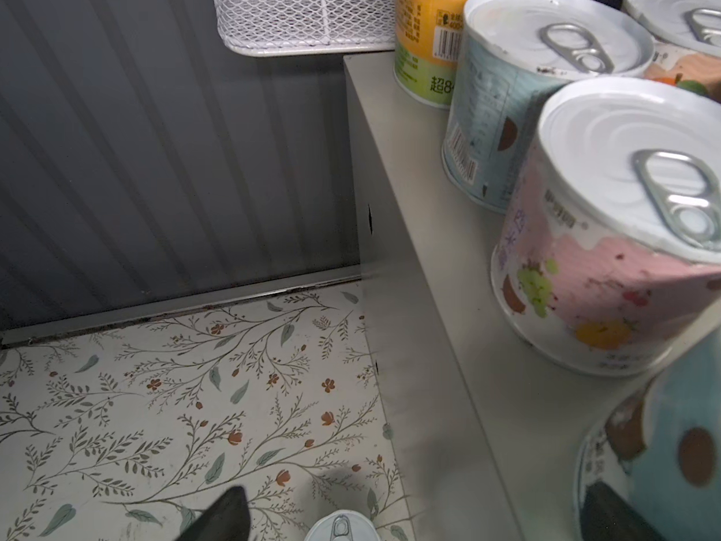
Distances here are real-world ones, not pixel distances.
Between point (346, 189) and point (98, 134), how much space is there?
0.855ft

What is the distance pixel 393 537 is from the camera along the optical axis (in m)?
0.397

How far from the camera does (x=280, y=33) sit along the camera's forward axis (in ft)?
0.861

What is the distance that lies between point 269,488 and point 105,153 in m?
0.371

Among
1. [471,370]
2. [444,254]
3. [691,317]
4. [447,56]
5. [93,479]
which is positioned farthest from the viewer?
[93,479]

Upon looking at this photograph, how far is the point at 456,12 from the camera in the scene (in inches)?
7.42

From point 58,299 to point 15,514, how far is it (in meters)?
0.248

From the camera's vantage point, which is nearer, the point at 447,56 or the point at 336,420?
the point at 447,56

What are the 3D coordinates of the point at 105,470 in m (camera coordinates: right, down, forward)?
(-0.273, 0.206, 0.463)

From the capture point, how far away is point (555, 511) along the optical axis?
0.338 feet

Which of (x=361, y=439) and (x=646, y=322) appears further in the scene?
(x=361, y=439)

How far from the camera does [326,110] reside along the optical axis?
0.446 metres

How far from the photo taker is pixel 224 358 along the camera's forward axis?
53.4 centimetres

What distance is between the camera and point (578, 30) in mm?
145

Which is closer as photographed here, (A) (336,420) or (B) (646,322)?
(B) (646,322)

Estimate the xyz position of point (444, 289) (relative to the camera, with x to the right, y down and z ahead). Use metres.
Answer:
(0.034, 0.007, 0.151)

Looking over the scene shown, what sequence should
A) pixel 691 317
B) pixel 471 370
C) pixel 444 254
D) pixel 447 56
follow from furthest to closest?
pixel 447 56, pixel 444 254, pixel 471 370, pixel 691 317

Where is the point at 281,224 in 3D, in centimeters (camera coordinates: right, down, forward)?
(-10.2, -5.8, 55.7)

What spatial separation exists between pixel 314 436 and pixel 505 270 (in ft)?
1.283

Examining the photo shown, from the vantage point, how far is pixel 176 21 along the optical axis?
14.54 inches

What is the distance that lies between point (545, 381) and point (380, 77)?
0.196 metres

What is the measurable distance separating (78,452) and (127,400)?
0.063 m

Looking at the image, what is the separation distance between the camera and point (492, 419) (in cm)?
12.0
